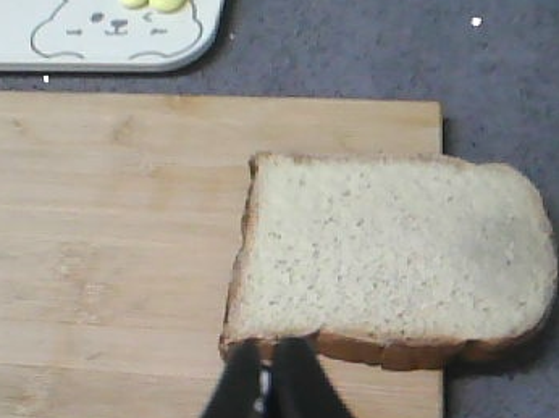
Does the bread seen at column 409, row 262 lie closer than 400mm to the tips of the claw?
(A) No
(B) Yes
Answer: (B) Yes
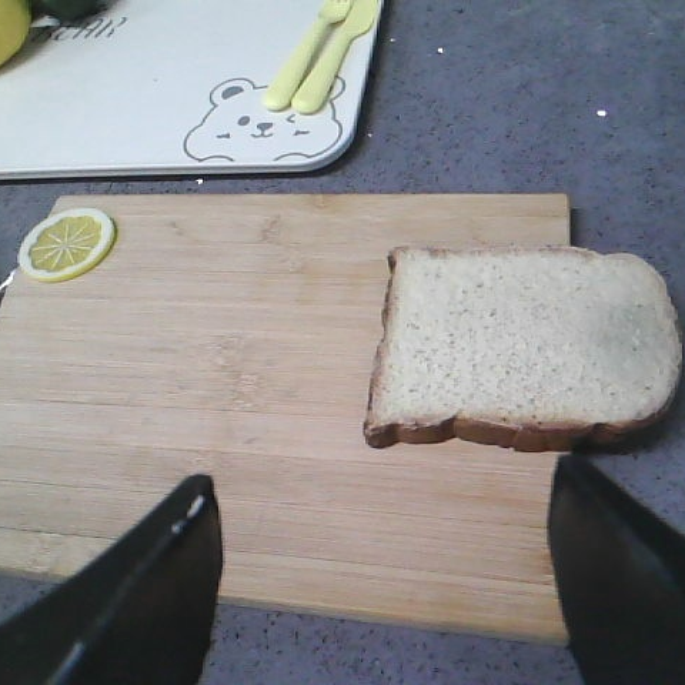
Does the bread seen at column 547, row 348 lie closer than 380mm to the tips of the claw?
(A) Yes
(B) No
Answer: (A) Yes
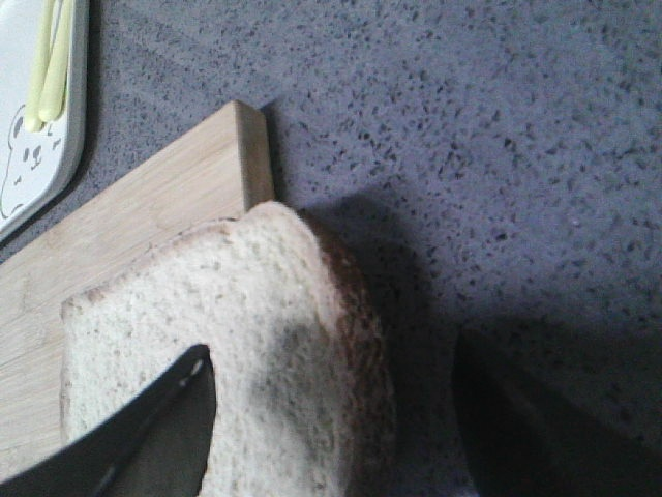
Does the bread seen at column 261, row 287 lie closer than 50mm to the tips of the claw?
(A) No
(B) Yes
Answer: (B) Yes
